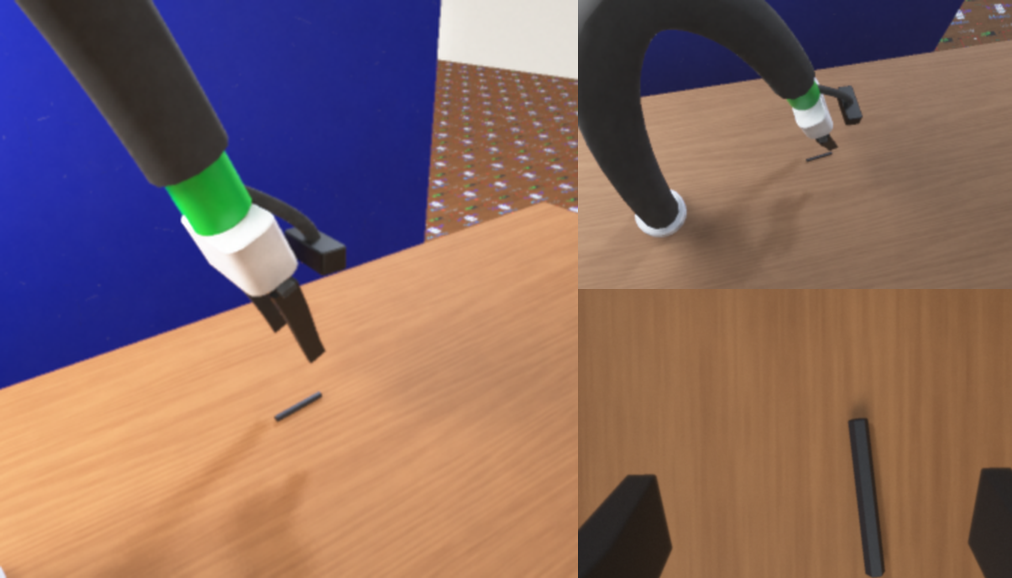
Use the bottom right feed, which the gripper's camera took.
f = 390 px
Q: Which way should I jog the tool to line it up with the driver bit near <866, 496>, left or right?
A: right
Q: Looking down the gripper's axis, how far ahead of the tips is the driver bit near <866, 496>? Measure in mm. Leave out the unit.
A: 50
